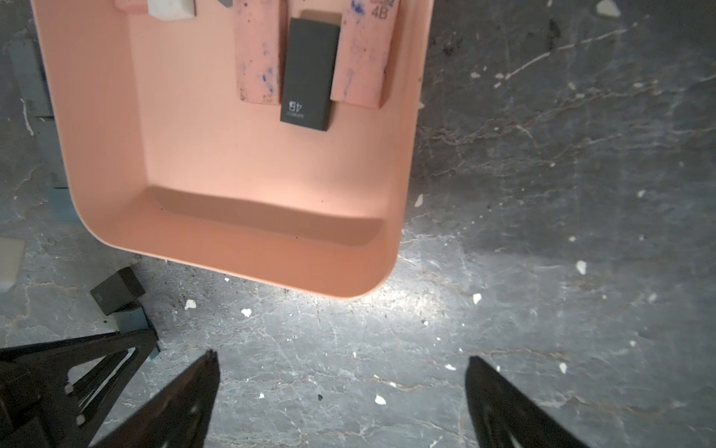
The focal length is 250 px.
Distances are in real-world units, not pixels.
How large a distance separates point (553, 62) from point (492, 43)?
0.027 m

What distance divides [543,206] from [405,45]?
0.330ft

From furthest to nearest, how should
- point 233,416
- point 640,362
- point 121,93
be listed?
point 233,416 → point 121,93 → point 640,362

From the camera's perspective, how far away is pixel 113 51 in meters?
0.147

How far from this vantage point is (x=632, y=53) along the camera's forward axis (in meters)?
0.104

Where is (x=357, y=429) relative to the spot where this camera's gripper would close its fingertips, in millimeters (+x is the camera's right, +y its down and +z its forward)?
(9, 96, 98)

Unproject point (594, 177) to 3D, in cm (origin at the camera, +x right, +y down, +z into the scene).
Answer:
(11.7, -2.1, 11.8)

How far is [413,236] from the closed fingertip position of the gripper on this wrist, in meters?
0.077

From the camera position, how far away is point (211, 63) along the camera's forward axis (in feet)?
0.481

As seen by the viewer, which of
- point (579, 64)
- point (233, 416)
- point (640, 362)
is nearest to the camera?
point (579, 64)

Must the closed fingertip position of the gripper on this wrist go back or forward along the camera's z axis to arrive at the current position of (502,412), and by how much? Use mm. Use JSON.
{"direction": "back", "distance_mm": 22}

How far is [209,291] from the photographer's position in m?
0.195

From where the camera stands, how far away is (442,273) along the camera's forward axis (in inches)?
5.76

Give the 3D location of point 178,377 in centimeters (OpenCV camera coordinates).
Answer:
(-5.3, 4.5, 7.9)

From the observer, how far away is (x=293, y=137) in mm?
147

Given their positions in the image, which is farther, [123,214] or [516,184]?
[123,214]

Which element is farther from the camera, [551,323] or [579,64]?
[551,323]

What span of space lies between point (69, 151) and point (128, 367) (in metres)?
0.150

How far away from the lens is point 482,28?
0.114m

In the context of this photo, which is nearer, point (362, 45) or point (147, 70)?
point (362, 45)

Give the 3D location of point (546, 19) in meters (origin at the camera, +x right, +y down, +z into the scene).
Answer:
(0.087, -0.082, 0.108)

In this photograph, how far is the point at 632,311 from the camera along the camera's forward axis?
127mm

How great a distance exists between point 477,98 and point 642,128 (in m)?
0.069

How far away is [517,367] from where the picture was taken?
0.150m

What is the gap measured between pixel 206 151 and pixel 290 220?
69 millimetres

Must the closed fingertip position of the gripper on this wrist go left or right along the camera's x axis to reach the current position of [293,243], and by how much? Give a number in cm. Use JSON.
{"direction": "left", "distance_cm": 3.4}

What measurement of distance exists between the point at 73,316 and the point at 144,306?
9.8cm
